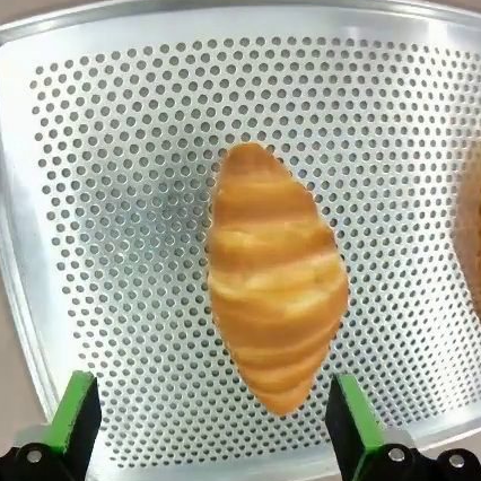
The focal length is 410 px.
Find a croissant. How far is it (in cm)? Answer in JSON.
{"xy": [276, 278], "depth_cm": 17.3}
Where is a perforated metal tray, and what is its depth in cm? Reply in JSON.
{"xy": [113, 105], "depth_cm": 18.7}
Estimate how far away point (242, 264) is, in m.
0.176
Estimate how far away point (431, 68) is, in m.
0.190
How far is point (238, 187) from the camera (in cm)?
17.7
